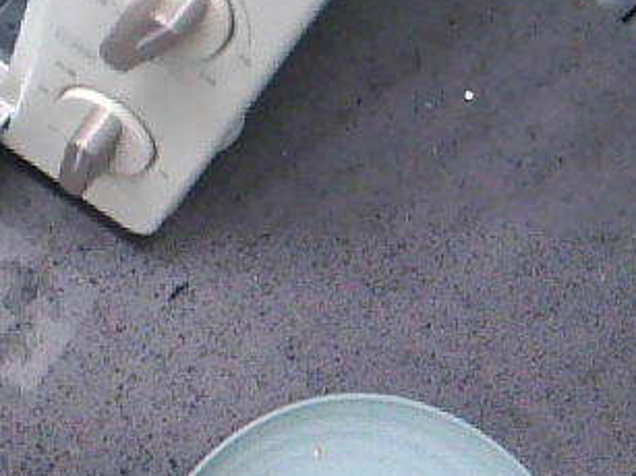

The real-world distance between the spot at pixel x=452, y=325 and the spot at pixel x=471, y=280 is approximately 2.8 cm.
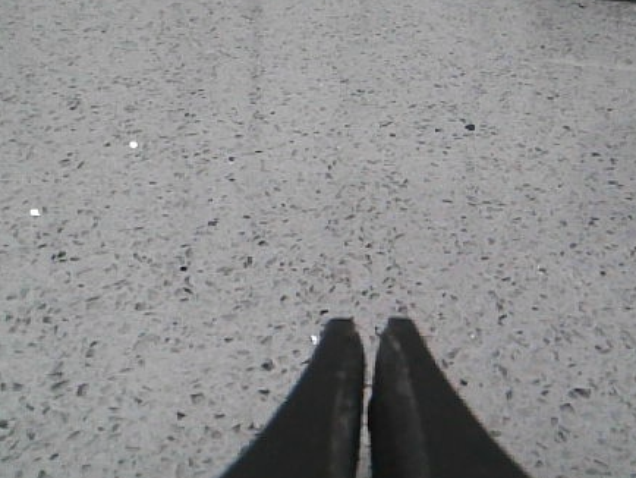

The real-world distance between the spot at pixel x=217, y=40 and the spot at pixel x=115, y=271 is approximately 14.5 cm.
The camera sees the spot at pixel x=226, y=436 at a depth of 16.4 cm.
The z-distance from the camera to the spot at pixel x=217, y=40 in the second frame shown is 31.1 cm.
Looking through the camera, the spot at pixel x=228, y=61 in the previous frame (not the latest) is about 28.7 cm away.
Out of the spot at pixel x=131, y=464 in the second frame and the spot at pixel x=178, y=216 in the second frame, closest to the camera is the spot at pixel x=131, y=464 in the second frame.
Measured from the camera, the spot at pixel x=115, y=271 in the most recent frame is 20.2 cm away.
